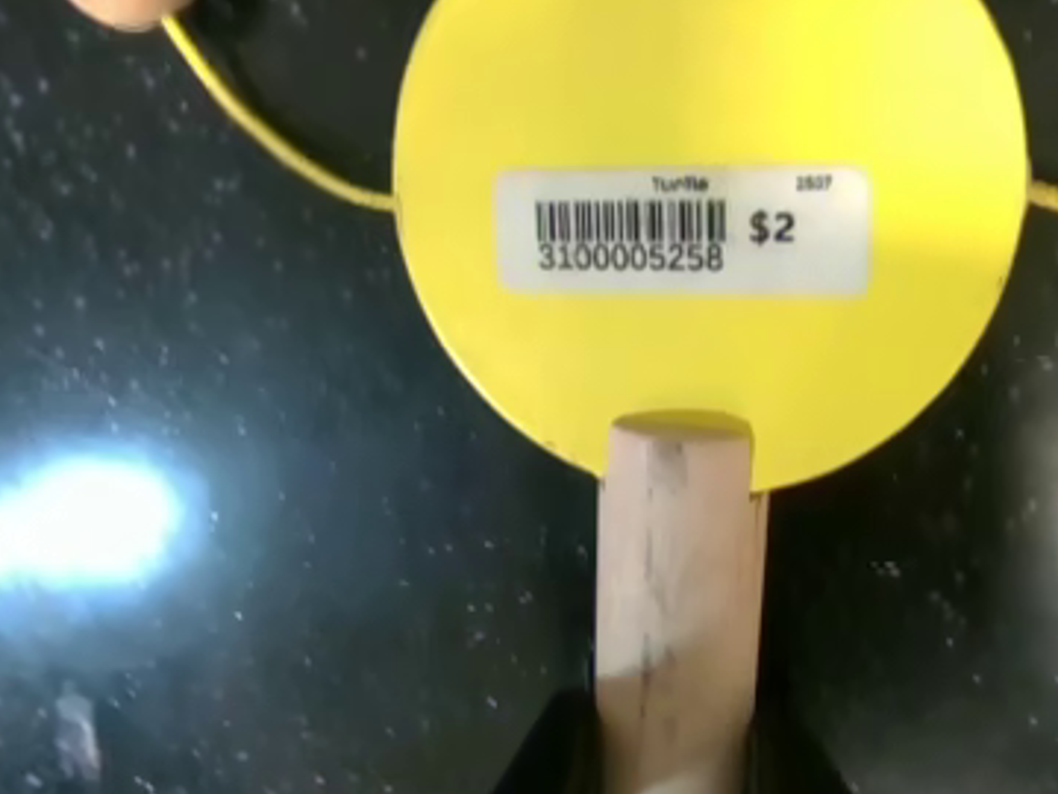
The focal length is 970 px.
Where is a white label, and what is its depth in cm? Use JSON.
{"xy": [662, 230], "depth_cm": 8.2}
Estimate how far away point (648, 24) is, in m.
0.079
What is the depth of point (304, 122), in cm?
9.7
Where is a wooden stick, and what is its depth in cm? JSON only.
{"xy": [683, 510], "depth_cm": 8.3}
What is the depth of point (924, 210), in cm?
8.0
